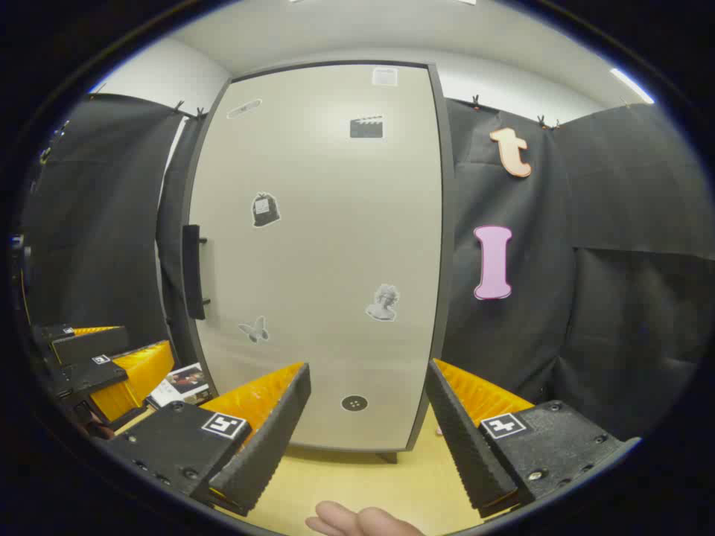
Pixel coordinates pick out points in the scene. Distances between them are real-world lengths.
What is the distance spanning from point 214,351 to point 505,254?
2.437ft

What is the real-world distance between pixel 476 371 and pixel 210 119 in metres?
0.983

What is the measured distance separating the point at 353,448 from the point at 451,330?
0.458m

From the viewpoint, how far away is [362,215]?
10.11 inches

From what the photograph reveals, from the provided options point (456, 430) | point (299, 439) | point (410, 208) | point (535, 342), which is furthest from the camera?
point (535, 342)

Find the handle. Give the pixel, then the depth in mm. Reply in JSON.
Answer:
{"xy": [193, 272], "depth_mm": 274}

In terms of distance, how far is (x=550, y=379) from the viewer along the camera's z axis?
0.574 m

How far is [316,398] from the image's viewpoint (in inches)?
11.16

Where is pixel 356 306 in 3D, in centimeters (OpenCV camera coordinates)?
(-0.1, 4.9, 26.6)

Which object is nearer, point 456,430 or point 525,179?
point 456,430

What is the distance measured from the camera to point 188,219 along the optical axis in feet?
0.950

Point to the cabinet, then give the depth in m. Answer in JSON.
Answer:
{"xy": [319, 253], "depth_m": 0.266}

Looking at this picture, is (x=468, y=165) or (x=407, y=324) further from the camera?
(x=468, y=165)

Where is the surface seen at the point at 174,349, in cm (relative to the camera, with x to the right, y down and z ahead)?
(-86.5, 42.4, 81.9)

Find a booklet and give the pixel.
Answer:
(183, 383)

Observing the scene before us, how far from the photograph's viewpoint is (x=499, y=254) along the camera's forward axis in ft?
1.981

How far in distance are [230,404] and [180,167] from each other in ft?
3.502

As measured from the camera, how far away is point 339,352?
0.273m

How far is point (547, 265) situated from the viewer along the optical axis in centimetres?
58.1

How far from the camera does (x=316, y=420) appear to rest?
28.8cm
